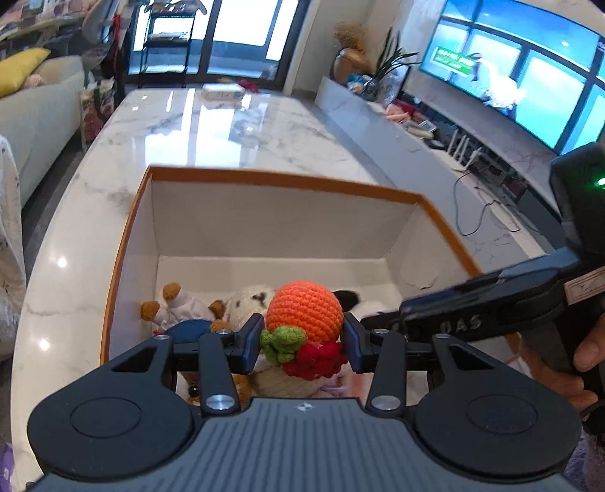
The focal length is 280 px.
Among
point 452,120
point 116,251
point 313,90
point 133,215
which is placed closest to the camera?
point 133,215

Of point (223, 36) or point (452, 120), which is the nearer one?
point (452, 120)

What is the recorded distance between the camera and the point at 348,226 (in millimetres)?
324

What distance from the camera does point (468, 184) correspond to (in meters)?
1.142

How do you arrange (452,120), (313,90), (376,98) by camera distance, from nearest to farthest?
(452,120)
(376,98)
(313,90)

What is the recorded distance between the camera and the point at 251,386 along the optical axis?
0.157 m

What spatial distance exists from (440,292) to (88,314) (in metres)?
0.322

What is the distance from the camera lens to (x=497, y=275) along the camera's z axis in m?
0.173

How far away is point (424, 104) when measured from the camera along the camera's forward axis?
1.614 meters

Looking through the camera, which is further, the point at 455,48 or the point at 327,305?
the point at 455,48

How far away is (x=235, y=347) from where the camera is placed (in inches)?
4.00

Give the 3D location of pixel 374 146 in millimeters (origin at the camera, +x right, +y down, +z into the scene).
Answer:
(467, -700, 1738)

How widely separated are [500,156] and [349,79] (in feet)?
4.688

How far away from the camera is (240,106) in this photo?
715mm

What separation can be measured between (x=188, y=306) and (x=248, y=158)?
0.372m

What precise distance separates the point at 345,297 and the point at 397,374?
16.8 cm

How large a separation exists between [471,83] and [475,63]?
12.1 centimetres

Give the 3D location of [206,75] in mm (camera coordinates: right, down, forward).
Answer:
(-949, -1711, 2233)

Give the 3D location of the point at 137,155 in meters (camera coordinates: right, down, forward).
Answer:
(-0.298, -0.174, 0.421)

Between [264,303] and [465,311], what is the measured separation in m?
0.148

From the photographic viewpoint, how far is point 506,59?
87.3 centimetres

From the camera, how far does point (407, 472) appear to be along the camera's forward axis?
38 mm

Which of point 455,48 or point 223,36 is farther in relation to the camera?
point 223,36
